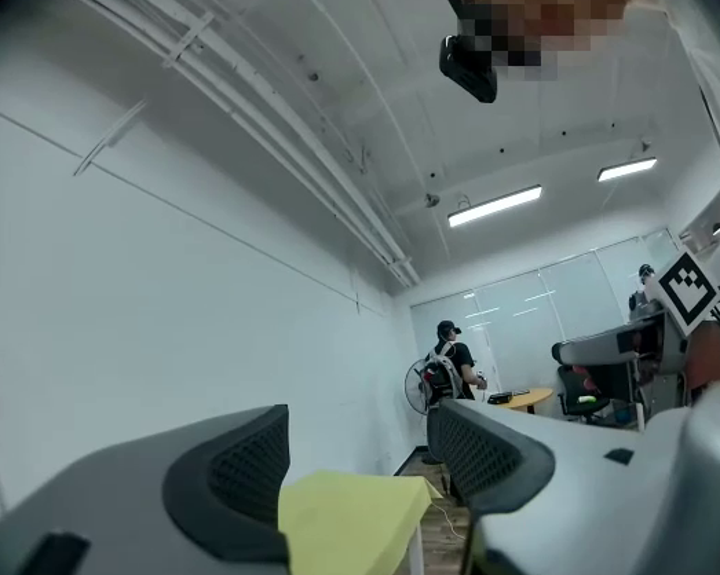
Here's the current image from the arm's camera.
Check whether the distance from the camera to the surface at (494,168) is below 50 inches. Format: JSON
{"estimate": false}
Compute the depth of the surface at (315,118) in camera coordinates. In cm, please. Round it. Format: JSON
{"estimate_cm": 150}
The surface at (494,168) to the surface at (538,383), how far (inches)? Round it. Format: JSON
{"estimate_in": 115}
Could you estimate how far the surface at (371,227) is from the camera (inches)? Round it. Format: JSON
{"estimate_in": 84}
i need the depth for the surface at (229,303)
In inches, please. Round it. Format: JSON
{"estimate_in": 39}
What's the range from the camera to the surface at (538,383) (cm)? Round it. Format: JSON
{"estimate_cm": 209}
